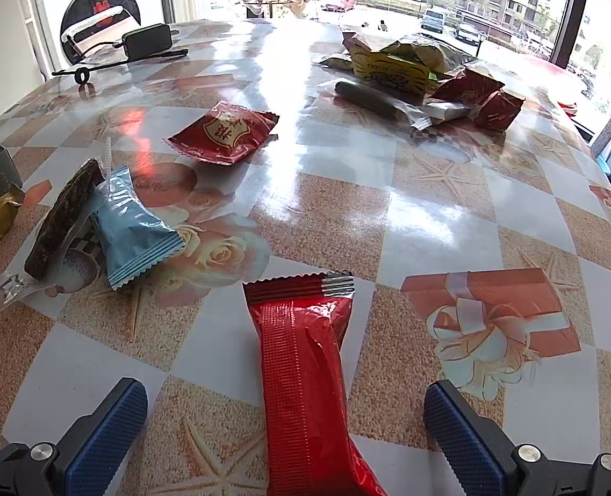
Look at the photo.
1. the depth at point (363, 77)?
28 centimetres
2. What's the camera depth reading for point (121, 419)?
8 centimetres
3. How far is point (362, 441) away from point (170, 414)?
7 centimetres
4. Next: point (170, 414) or point (419, 267), which is closer to the camera?
point (170, 414)
5. How far away does point (551, 241) sit from the point where this was shot?
17 centimetres
